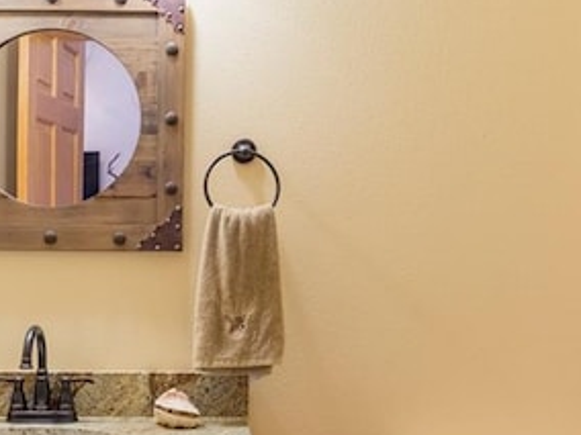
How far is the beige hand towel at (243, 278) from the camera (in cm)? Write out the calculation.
Opposite edges: (236, 207), (236, 370)
True size ≈ 33.1 cm
Size in pixels = 370 - 207 = 163 px
Focal length ≈ 740 px
Distance from the camera = focal length × true size / size in pixels = 740 × 33.1 / 163 = 150.3 cm
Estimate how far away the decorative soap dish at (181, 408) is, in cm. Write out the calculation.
Opposite edges: (153, 414), (201, 414)
True size ≈ 9.8 cm
Size in pixels = 201 - 153 = 48 px
Distance from the camera = focal length × true size / size in pixels = 740 × 9.8 / 48 = 151.1 cm
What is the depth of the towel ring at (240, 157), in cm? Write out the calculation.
Opposite edges: (201, 179), (281, 179)
True size ≈ 17.5 cm
Size in pixels = 281 - 201 = 80 px
Distance from the camera = focal length × true size / size in pixels = 740 × 17.5 / 80 = 161.9 cm
